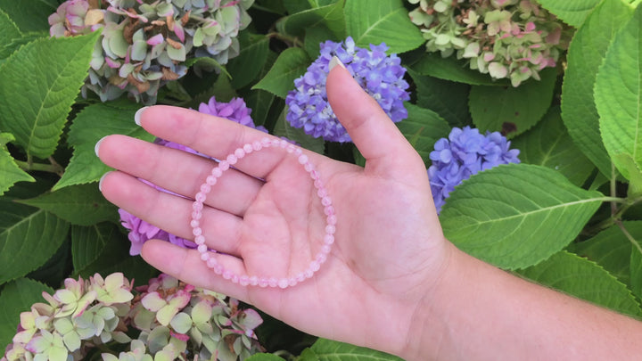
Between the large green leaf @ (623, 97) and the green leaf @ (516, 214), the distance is 8.4cm.
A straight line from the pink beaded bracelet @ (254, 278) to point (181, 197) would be 6.0cm long.
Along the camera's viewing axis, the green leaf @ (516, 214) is 47.9cm out.
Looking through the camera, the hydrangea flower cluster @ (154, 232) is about 46.5cm away.
